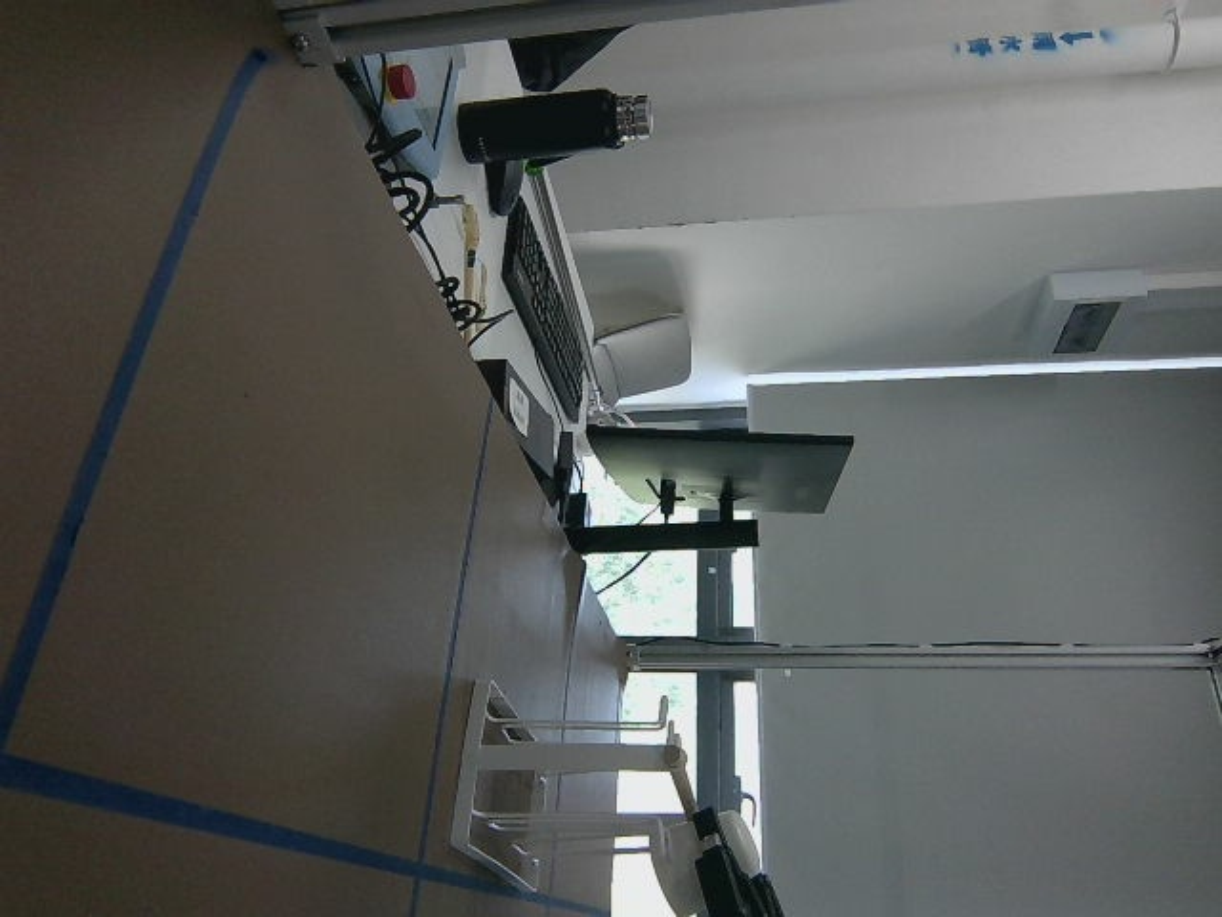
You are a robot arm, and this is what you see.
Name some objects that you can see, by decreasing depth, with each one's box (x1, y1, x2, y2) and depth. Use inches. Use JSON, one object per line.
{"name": "black keyboard", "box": [502, 199, 584, 422], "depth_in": 50.2}
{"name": "black computer monitor", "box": [586, 426, 853, 514], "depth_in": 46.1}
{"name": "black bottle", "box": [456, 90, 651, 164], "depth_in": 41.0}
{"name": "red emergency stop button", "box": [386, 63, 416, 101], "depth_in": 30.2}

